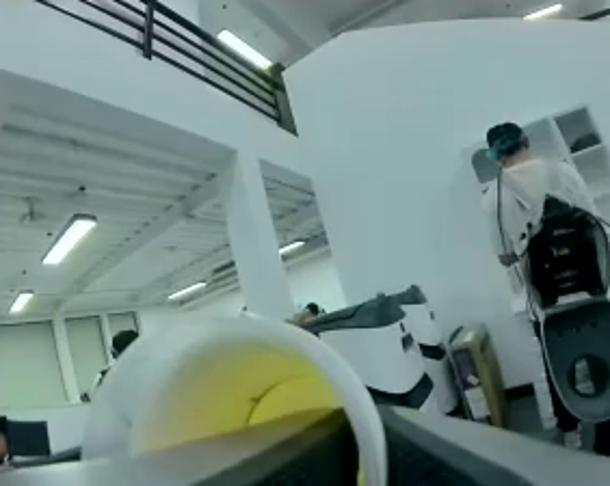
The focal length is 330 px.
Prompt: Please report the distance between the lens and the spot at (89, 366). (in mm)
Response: Estimated at 5450 millimeters.

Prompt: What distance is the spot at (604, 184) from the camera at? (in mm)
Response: Somewhere near 1569 millimeters.

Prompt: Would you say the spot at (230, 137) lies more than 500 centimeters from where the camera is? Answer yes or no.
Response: No

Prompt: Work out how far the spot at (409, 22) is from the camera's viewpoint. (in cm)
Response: Its depth is about 543.8 centimeters.

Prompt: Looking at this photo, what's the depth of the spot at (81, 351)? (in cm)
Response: Around 543.7 centimeters.

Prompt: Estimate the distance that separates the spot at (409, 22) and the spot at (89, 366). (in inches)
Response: Looks like 348.9 inches.

